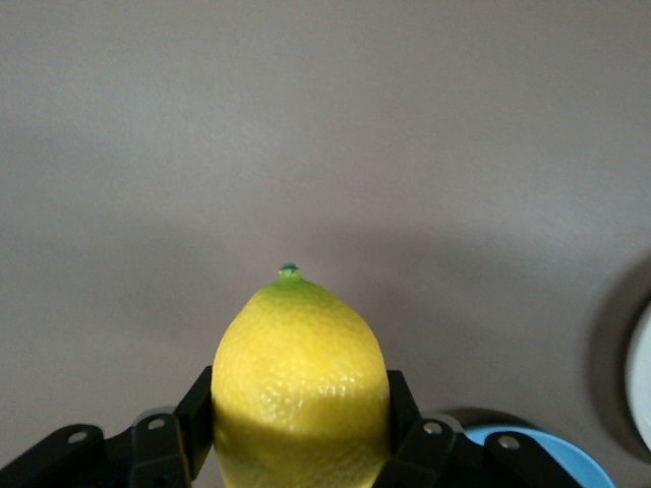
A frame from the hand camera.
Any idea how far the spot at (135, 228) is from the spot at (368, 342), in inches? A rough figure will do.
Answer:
Approx. 9 in.
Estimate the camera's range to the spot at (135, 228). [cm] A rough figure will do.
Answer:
Approx. 28 cm.
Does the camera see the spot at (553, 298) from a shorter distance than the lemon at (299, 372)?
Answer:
No.
